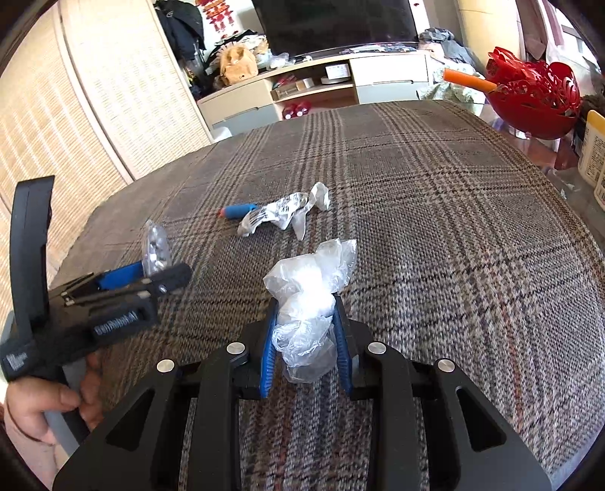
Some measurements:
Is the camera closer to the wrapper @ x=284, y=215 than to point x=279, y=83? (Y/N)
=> Y
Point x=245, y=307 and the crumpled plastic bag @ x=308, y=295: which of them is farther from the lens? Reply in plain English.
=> The farther one is point x=245, y=307.
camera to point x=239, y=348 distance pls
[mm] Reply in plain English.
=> About 75 mm from the camera.
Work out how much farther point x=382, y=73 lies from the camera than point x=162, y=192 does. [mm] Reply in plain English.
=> I'd say 631 mm.
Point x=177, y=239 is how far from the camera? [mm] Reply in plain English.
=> 224 mm, roughly.
